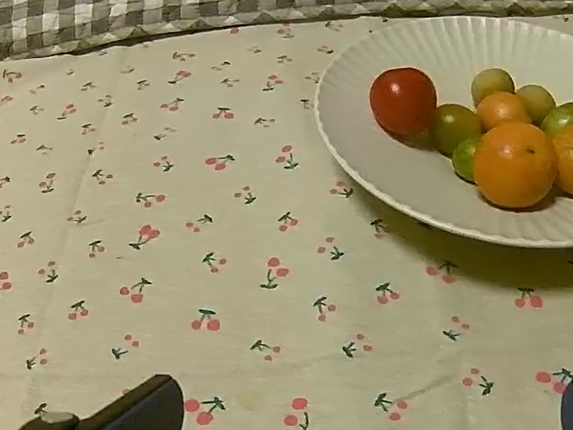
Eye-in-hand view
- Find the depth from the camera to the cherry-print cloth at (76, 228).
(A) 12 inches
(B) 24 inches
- A
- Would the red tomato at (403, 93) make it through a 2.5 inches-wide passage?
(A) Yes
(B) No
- A
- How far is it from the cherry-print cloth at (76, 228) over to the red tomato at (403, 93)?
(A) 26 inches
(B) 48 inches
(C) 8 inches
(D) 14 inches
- C
